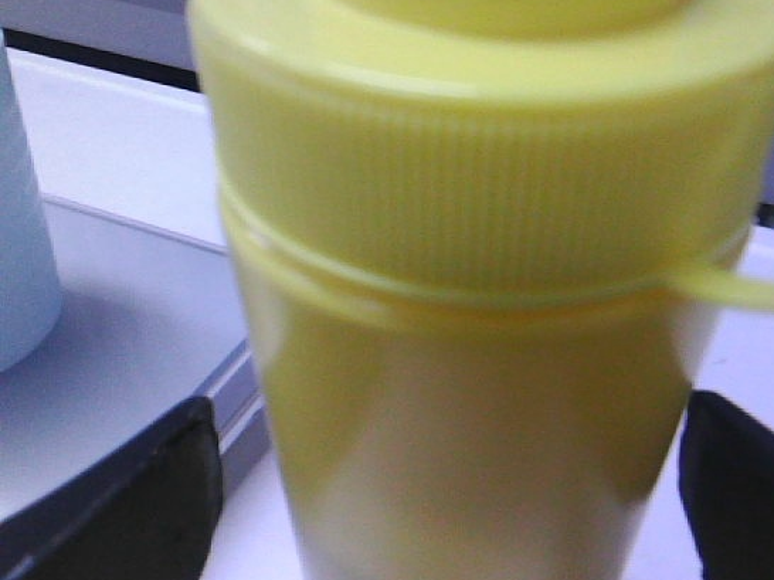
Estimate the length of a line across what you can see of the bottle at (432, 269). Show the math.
Real span ≈ 7.2 cm
Edges: (246, 310), (756, 199)
Apparent span = √((756 - 246)² + (310 - 199)²) = 522 px
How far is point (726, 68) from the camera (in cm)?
7.7
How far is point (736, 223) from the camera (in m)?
0.099
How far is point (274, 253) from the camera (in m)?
0.084
